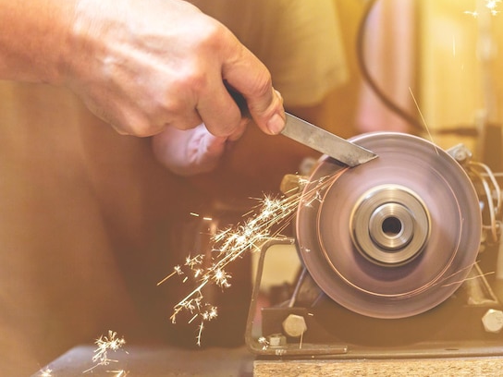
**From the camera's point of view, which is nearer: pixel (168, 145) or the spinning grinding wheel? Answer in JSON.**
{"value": "spinning grinding wheel"}

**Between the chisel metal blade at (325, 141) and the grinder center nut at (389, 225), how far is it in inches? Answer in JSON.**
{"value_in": 3.2}

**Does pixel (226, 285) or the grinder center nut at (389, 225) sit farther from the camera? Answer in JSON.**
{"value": "pixel (226, 285)"}

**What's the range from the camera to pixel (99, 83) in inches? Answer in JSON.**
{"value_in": 23.4}

